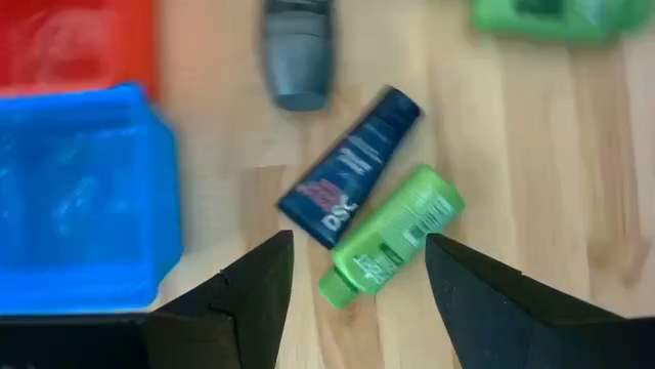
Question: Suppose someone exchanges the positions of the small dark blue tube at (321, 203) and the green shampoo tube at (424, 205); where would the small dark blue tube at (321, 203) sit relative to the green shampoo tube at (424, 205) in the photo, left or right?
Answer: right

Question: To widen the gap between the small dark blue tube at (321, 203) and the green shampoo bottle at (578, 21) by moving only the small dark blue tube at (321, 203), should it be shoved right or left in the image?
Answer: left

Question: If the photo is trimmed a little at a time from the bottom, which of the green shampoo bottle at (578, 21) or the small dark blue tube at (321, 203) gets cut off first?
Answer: the small dark blue tube

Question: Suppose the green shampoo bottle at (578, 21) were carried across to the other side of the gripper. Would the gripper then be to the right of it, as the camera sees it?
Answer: yes

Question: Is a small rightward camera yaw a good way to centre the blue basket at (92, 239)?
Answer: no

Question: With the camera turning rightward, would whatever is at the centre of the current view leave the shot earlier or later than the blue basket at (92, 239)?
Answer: later

